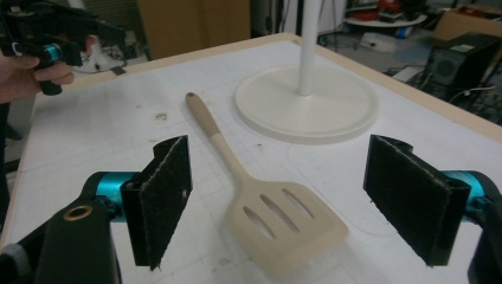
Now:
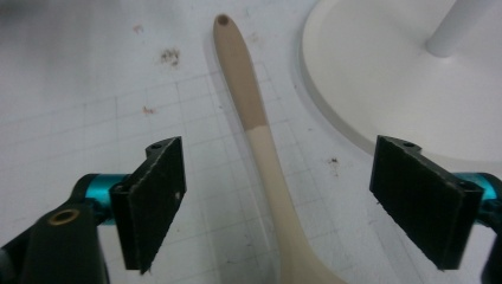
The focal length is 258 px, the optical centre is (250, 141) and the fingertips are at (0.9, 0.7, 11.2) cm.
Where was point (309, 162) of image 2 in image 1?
[246, 147]
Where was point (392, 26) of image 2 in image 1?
[280, 87]
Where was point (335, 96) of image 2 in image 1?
[255, 117]
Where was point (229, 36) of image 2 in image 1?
[195, 100]
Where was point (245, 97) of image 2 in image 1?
[208, 123]
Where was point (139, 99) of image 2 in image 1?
[146, 137]
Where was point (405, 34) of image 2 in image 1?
[287, 89]
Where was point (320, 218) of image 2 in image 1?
[255, 167]
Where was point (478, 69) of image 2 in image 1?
[324, 98]
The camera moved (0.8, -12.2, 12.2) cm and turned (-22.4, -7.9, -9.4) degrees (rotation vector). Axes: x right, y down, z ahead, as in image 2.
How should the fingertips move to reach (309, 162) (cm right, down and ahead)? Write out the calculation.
In image 1: (246, 147)
Lens distortion: small
Corrected for the turn = (246, 147) rotated by (22.4, 7.9, 9.4) degrees = (291, 44)
Parallax in y = 44 - 162 = -118 px
Pixels from centre = 44 - 141 = -97 px
Depth = (focal length × move down - pixels from centre × move ahead) / parallax = (258 × (-12.2) - (-97) × 12.2) / (-118) = (-3147.6 - (-1183.4)) / (-118) = -1964.2 / (-118) = 16.6 cm
Right of the camera = (x - centre x) × depth / focal length = (309 - 250) × 16.6 / 258 = 3.8 cm
Down from the camera = (y - centre y) × depth / focal length = (162 - 141) × 16.6 / 258 = 1.4 cm
From the fingertips = (right, down, depth) - fingertips = (3.8, 1.4, 16.6) - (0.9, 0.7, 11.2) = (2.9, 0.7, 5.4) cm
If I closed now, would that point be between the fingertips? no
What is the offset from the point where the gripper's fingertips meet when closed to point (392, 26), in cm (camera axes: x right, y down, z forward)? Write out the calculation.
In image 1: (280, 87)
Lens distortion: small
Corrected for the turn = (280, 87) rotated by (22.4, 7.9, 9.4) degrees = (346, -27)
Parallax in y = -27 - 26 = -53 px
Pixels from centre = -27 - 141 = -168 px
Depth = (focal length × move down - pixels from centre × move ahead) / parallax = (258 × (-12.2) - (-168) × 12.2) / (-53) = (-3147.6 - (-2049.6)) / (-53) = -1098 / (-53) = 20.7 cm
Right of the camera = (x - centre x) × depth / focal length = (392 - 250) × 20.7 / 258 = 11.4 cm
Down from the camera = (y - centre y) × depth / focal length = (26 - 141) × 20.7 / 258 = -9.2 cm
From the fingertips = (right, down, depth) - fingertips = (11.4, -9.2, 20.7) - (0.9, 0.7, 11.2) = (10.5, -9.9, 9.5) cm
If I closed now, would that point be between the fingertips? no
